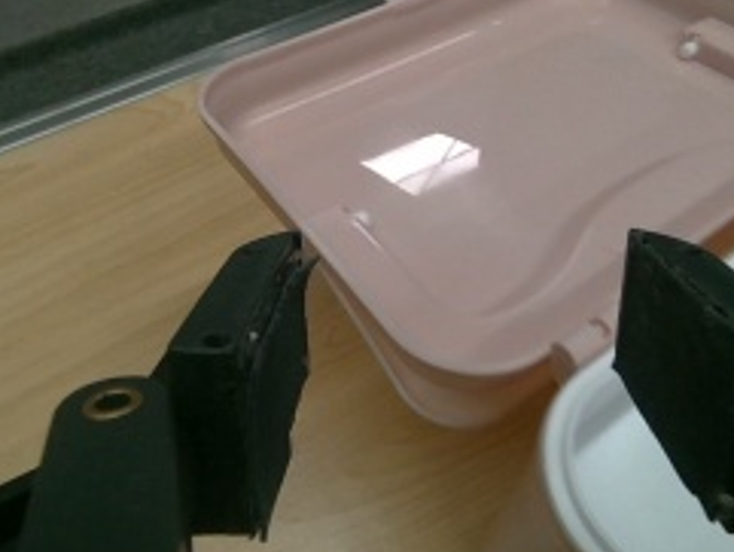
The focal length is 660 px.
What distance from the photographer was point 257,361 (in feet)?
0.243

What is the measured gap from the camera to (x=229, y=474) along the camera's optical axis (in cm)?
7.5

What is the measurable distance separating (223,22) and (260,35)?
8.4cm

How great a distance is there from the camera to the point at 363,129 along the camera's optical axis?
0.794ft

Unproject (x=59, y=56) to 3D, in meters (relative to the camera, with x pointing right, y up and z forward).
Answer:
(-0.574, 0.410, 1.237)

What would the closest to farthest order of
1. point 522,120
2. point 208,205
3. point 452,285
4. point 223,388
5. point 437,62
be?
point 223,388 < point 452,285 < point 522,120 < point 437,62 < point 208,205

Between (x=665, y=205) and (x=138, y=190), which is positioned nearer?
(x=665, y=205)

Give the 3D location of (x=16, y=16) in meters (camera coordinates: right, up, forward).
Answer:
(-0.682, 0.506, 1.290)

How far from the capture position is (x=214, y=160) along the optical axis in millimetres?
346

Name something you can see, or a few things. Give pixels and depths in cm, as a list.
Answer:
- lid (513, 138): 24.0 cm

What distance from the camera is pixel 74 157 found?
0.344 meters

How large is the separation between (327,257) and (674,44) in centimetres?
18.9

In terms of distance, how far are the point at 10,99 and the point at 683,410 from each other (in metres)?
1.326

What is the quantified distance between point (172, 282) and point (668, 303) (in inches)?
10.04

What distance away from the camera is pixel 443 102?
0.252 meters

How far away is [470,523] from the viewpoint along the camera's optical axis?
0.820 ft

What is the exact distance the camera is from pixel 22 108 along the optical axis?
1168 millimetres

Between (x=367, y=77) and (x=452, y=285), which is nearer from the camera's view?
(x=452, y=285)
